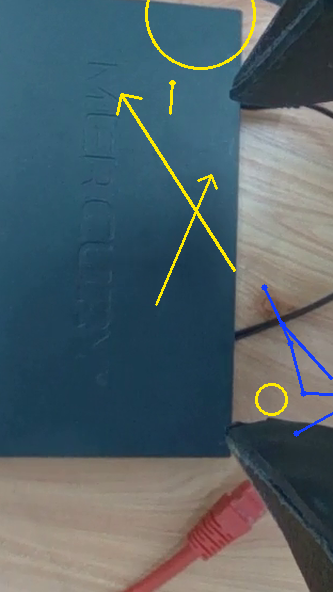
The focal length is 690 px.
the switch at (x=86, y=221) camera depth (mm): 235
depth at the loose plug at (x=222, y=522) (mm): 256
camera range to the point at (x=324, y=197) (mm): 275
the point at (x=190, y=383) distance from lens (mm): 240
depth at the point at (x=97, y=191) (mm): 235
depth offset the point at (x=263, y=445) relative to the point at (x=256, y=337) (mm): -140
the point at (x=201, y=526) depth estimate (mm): 260
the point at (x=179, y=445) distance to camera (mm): 239
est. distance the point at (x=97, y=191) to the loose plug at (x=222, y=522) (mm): 127
